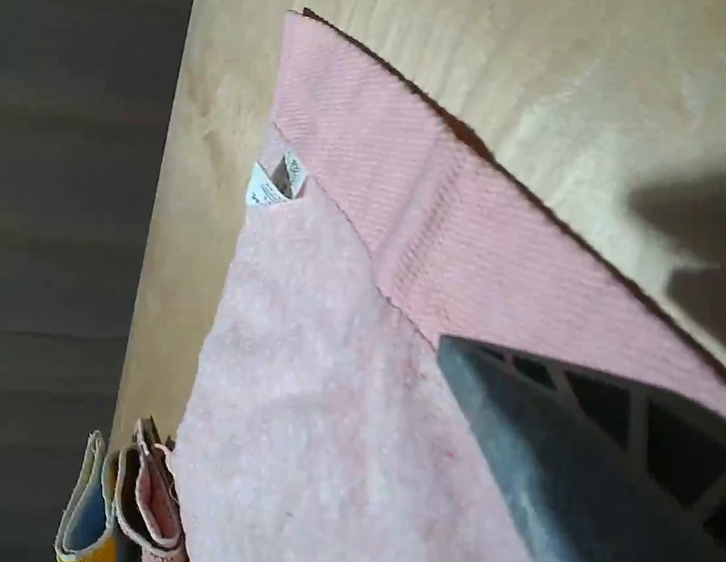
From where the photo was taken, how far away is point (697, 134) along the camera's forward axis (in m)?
0.14

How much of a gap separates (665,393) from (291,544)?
239mm

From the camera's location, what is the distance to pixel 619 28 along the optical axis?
15.6 cm

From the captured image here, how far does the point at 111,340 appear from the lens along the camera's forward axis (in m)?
1.34

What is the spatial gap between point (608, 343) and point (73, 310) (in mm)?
1271

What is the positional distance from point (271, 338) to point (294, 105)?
111mm

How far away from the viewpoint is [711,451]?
0.08 meters

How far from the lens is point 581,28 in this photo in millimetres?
167

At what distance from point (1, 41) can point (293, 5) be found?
0.81m

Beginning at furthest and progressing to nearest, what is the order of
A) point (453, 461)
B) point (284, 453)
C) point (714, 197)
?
point (284, 453)
point (453, 461)
point (714, 197)

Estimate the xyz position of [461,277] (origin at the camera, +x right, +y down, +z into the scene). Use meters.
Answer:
(0.029, -0.001, 0.205)

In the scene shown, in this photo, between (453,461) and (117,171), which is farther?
(117,171)

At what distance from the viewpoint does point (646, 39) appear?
150 mm

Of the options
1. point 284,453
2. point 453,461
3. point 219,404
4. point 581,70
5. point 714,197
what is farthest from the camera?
point 219,404

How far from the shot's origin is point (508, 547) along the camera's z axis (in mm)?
183

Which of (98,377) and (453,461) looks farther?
(98,377)

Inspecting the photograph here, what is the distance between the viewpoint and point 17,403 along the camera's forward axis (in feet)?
4.43

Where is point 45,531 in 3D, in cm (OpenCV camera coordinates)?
(-77.2, 65.1, 160.0)

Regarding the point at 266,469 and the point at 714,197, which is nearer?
the point at 714,197

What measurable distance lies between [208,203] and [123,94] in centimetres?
70.6

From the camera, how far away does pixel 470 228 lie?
0.20m

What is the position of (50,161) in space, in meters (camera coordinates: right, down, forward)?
(-0.534, -0.195, 1.060)

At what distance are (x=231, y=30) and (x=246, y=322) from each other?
0.636 ft
